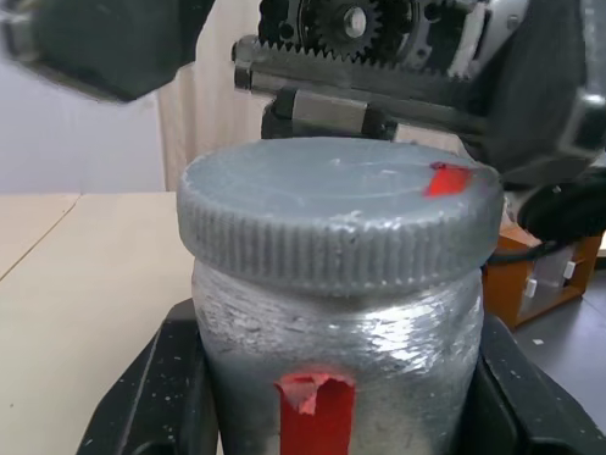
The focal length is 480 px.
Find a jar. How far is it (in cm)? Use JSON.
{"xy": [328, 386], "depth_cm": 6.0}
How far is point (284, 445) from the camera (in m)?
0.065
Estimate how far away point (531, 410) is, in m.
0.062
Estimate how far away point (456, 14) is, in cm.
9.7
